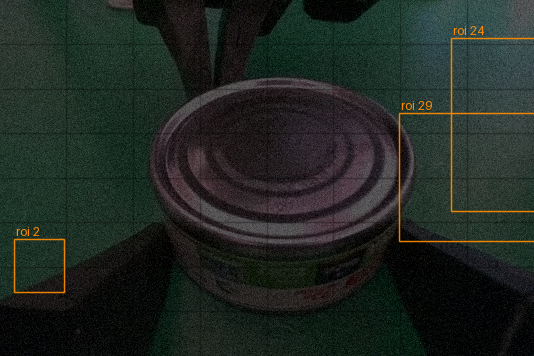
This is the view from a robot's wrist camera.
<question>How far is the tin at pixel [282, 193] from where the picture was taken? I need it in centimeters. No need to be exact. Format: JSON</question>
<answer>{"answer_cm": 8}</answer>
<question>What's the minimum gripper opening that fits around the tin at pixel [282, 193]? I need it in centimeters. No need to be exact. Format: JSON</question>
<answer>{"answer_cm": 6}</answer>
